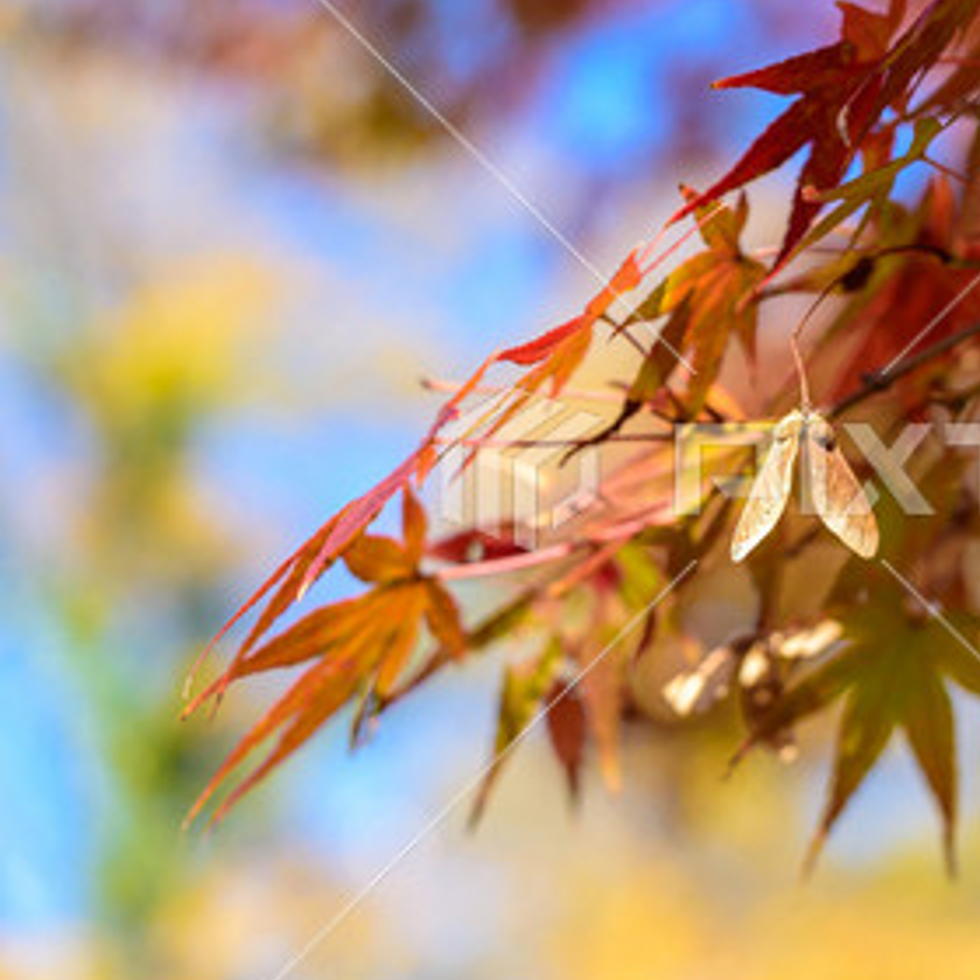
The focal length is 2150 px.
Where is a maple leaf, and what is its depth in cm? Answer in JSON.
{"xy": [344, 649], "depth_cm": 28.4}
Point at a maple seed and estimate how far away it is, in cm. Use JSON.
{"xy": [820, 488], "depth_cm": 22.9}
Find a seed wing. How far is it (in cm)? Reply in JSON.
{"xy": [768, 488], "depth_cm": 23.5}
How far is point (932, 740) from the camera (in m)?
0.30
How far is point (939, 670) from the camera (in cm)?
30.1
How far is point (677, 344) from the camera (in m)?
0.27
